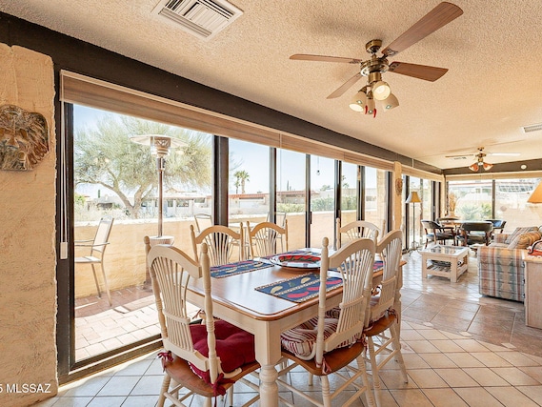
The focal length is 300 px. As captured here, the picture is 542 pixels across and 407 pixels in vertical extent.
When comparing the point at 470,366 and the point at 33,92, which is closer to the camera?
the point at 33,92

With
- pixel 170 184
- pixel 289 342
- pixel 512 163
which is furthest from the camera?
pixel 512 163

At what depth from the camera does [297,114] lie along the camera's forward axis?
3782 mm

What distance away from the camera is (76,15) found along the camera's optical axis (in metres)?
1.83

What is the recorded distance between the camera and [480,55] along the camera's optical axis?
2.26m

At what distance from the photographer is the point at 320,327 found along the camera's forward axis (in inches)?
56.2

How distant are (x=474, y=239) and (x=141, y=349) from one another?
23.3 feet

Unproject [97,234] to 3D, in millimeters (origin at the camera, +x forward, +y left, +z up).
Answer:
(2389, 1363, -240)

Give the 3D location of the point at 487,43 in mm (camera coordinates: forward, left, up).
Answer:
(2089, -1496, 1107)

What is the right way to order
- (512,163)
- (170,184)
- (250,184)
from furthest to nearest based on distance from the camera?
(512,163), (250,184), (170,184)

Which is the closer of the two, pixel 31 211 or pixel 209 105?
pixel 31 211

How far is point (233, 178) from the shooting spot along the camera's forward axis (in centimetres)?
331

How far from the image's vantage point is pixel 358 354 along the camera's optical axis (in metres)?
1.60

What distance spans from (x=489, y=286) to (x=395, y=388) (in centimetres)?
264

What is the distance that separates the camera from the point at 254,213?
3577mm

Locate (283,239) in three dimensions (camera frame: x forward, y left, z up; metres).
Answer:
(3.06, -0.13, -0.37)

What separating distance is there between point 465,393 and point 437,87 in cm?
254

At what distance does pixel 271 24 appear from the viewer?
1902 mm

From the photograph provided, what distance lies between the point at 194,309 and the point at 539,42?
361cm

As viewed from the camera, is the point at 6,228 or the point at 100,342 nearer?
the point at 6,228

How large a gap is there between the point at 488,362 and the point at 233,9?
3.04m

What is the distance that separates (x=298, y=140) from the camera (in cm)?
384

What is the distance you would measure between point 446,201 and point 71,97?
10.3 m
